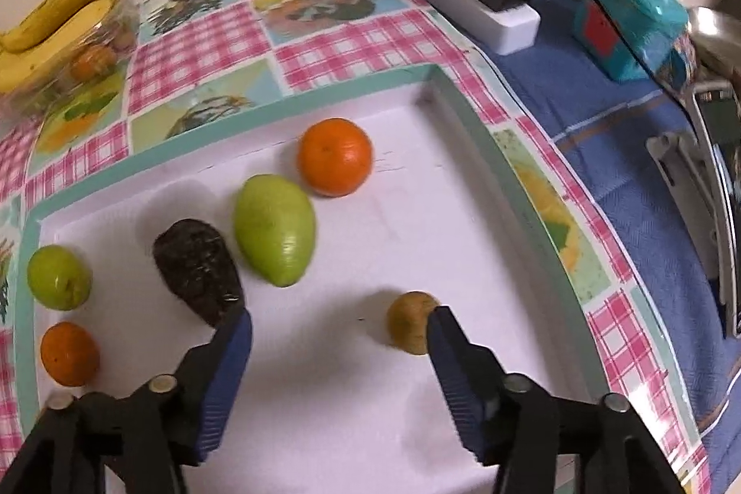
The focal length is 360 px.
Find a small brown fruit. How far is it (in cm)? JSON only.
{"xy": [412, 321], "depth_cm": 14.0}
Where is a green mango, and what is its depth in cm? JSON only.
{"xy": [275, 230], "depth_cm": 15.2}
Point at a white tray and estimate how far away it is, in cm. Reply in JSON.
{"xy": [397, 406], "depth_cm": 14.5}
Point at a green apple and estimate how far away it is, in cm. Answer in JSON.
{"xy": [59, 277], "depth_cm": 15.8}
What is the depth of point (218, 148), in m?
0.206
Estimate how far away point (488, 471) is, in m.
0.125
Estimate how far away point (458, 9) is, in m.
0.245
